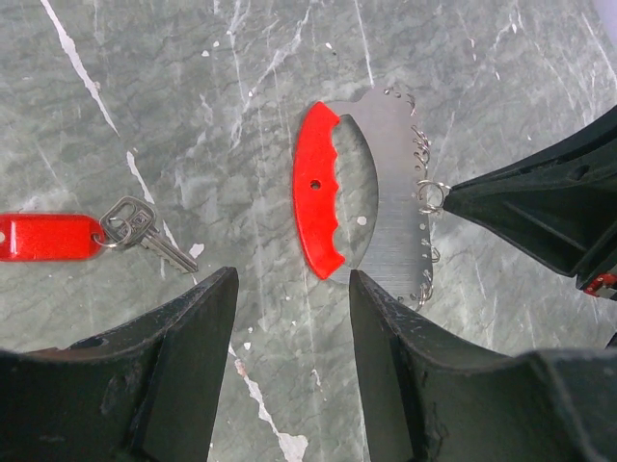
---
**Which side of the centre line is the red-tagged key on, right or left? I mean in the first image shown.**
left

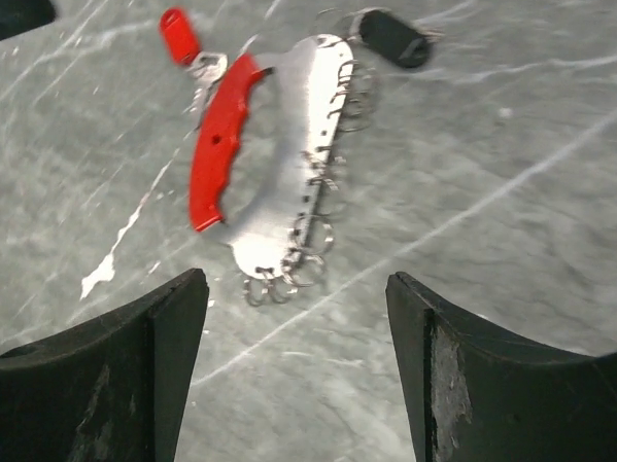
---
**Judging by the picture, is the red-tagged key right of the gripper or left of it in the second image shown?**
left

